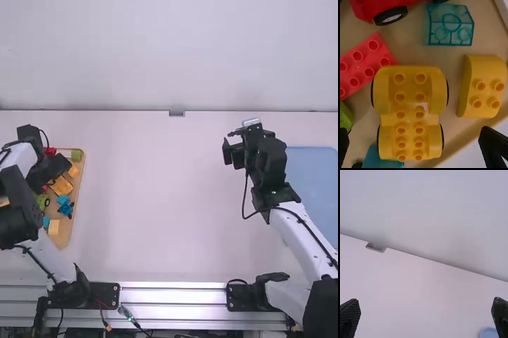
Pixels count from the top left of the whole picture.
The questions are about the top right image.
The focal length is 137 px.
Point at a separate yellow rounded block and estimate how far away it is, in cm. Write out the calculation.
Pixel: (487, 85)
Edges: (478, 118), (487, 55)
Size in the image = √((487 − 478)² + (118 − 55)²) = 64 px
Physical size ≈ 5.9 cm
Distance = focal length × physical size ÷ size in the image = 137 × 5.9 ÷ 64 = 12.6 cm
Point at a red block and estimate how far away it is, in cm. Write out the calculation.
Pixel: (358, 64)
Edges: (347, 52), (368, 83)
Size in the image = √((368 − 347)² + (83 − 52)²) = 37 px
Physical size ≈ 3.1 cm
Distance = focal length × physical size ÷ size in the image = 137 × 3.1 ÷ 37 = 11.5 cm
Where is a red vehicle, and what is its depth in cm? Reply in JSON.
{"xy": [377, 10], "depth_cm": 9.0}
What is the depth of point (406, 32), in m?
0.12
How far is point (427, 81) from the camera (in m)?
0.11
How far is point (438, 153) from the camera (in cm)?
12.6
